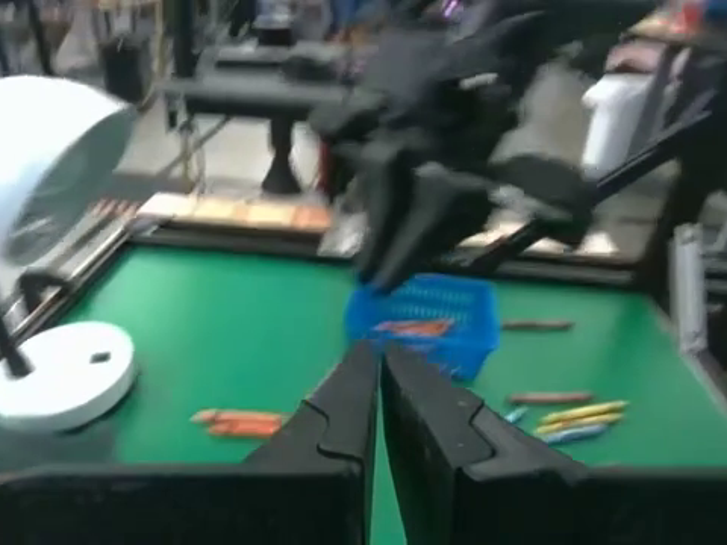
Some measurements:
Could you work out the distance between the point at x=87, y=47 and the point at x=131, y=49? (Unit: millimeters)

Around 486 millimeters.

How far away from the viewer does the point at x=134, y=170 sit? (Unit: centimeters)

The point at x=134, y=170 sits about 298.8 centimeters away.

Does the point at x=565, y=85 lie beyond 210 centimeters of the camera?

yep

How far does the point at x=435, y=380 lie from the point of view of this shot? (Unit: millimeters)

I'd estimate 85 millimeters.

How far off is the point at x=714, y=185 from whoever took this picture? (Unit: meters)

Depth: 0.589 meters.

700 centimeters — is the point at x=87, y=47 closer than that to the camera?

yep

